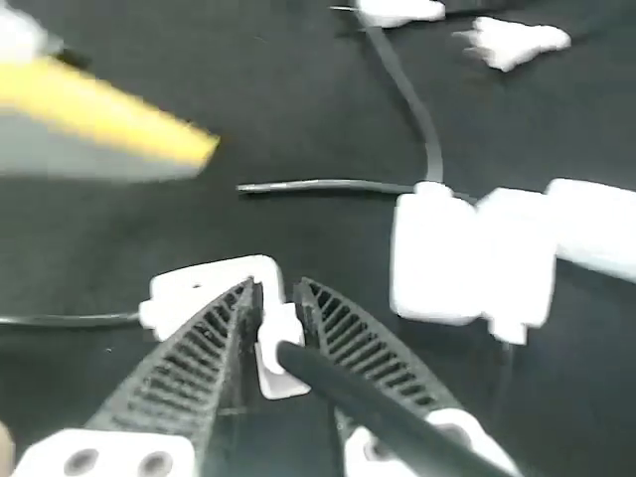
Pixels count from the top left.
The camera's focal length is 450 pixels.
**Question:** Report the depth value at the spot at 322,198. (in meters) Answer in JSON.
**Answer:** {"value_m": 0.210}

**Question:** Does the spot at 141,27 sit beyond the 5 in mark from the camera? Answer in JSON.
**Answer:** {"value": true}

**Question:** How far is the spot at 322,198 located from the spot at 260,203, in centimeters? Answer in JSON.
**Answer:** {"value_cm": 2.9}

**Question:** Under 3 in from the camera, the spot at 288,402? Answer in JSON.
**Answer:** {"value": false}

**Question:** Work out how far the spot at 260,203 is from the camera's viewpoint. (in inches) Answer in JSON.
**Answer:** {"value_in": 8.3}

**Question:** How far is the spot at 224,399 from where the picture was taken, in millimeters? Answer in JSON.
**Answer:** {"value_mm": 90}

